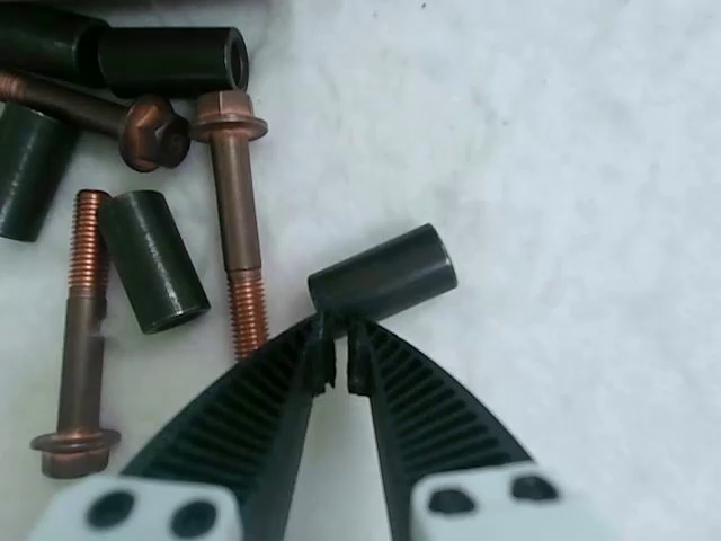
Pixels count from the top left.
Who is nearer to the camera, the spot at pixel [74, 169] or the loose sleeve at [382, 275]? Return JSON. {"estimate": "loose sleeve at [382, 275]"}
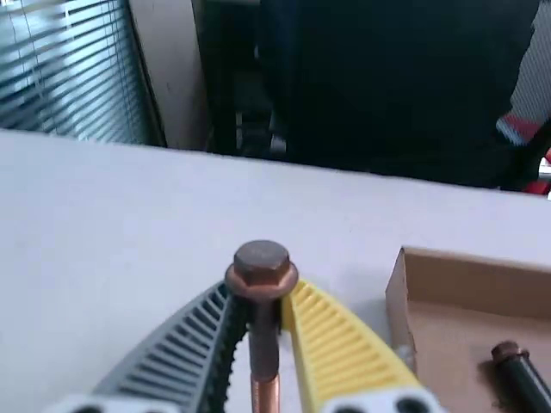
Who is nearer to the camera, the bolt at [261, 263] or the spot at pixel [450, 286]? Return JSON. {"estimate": "bolt at [261, 263]"}
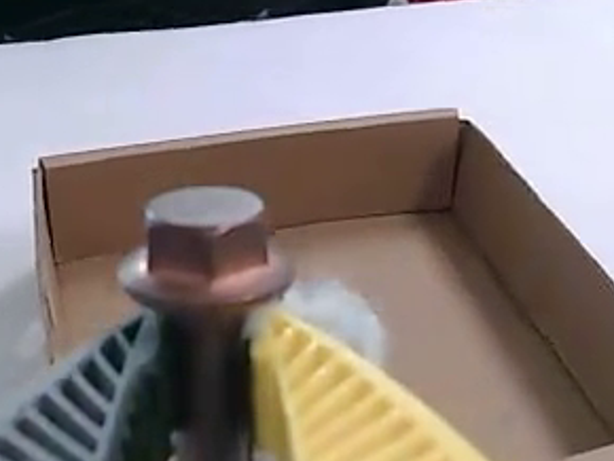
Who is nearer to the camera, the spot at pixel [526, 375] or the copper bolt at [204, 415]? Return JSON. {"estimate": "copper bolt at [204, 415]"}
